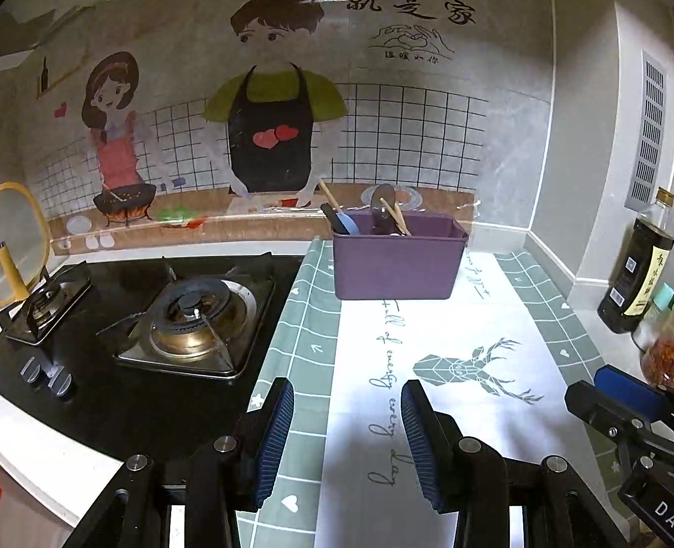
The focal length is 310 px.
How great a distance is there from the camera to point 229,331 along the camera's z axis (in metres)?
0.378

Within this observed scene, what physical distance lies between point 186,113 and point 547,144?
72.1 centimetres

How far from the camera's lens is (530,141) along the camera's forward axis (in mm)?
478

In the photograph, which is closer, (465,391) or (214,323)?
(465,391)

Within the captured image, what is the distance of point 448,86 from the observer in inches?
17.67

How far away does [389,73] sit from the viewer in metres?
0.450

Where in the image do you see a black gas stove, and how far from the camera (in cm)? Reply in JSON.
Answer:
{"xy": [186, 313], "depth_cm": 37.0}

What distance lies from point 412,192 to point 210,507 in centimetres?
58.2

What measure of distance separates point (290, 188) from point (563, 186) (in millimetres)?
525

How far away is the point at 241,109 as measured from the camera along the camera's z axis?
1.626 ft

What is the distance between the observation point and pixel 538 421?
0.829ft

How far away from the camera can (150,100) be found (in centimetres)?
47.5

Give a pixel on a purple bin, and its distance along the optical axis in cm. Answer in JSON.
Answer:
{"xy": [397, 263], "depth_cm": 41.2}

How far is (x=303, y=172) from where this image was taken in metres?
0.559

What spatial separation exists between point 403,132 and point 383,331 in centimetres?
35.9

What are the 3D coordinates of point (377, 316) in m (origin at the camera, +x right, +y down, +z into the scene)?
(0.055, 0.059, 0.413)

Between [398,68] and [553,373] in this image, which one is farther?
[398,68]

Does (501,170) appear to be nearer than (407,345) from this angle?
No

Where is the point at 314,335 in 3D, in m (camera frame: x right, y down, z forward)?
(-0.029, 0.076, 0.376)

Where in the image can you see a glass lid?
(4, 239)

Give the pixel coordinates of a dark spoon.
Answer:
(383,204)

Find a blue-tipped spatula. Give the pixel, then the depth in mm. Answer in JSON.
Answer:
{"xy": [344, 221], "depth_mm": 387}
